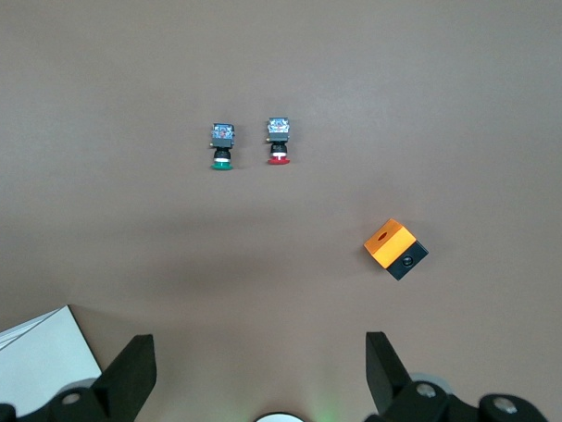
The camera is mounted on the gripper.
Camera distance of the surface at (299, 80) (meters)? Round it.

It's about 0.63 m away.

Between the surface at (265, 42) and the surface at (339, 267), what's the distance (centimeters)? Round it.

43 cm

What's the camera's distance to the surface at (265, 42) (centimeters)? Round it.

I'd say 62 cm.

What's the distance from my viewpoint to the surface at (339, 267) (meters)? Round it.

That's 0.68 m.

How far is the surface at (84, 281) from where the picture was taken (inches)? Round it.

28 in, roughly.

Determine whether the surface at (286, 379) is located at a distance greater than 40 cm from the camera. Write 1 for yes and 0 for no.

1

